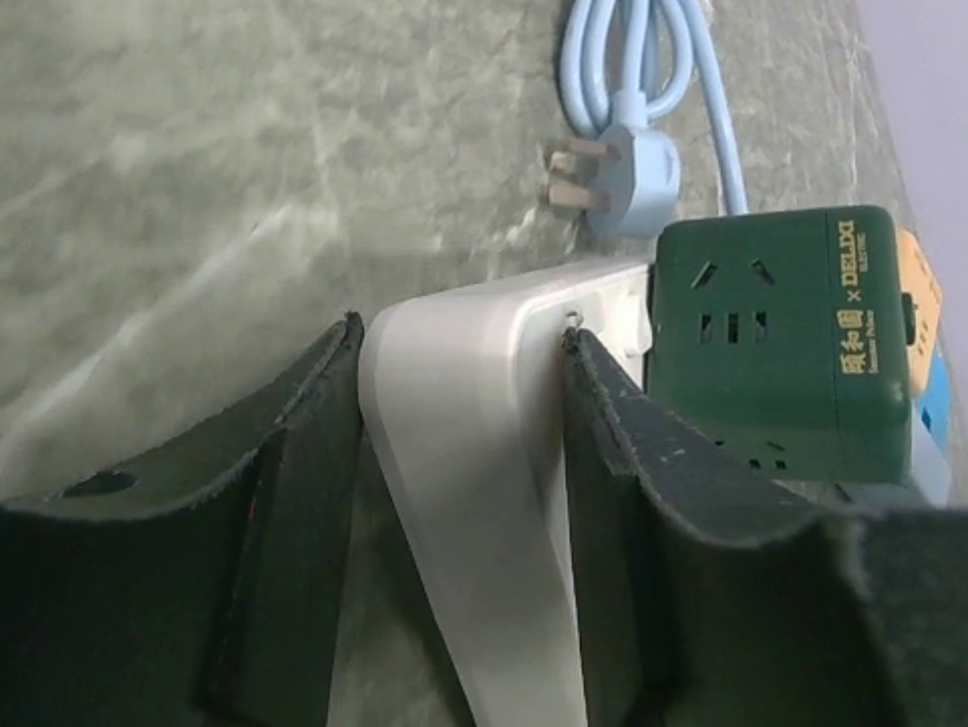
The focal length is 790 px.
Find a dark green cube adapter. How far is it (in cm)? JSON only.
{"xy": [779, 313], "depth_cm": 17.6}
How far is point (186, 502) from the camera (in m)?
0.066
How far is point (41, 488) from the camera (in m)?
0.124
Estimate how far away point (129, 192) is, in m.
0.147
